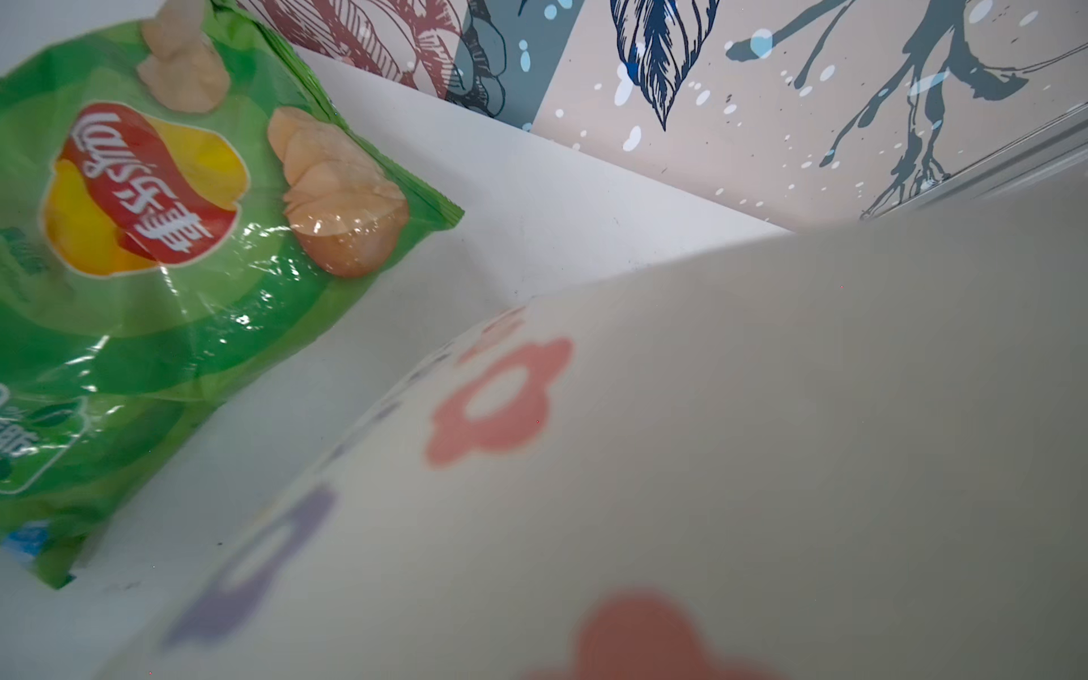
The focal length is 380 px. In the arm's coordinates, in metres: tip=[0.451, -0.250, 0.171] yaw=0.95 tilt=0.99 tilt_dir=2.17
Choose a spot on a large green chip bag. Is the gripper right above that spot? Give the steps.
Large green chip bag: at (148, 236)
Where the gripper would land: (409, 538)
Offset right in the image ≈ -0.126 m
Offset up in the image ≈ 0.098 m
Image right, in the arm's axes = (cos(yaw), sin(yaw)) = (cos(0.95), sin(0.95)) = (0.582, 0.813)
Image up, in the arm's axes = (-sin(yaw), cos(yaw)) = (-0.813, 0.582)
Move = offset right × image right + offset up × image up = -0.126 × (0.582, 0.813) + 0.098 × (-0.813, 0.582) = (-0.153, -0.045) m
New position = tip + move = (0.451, -0.250) + (-0.153, -0.045) = (0.298, -0.295) m
Length of the move = √((-0.153)² + (-0.045)²) = 0.159 m
Lined up (within 0.02 m)? 0.159 ≥ 0.02, so no
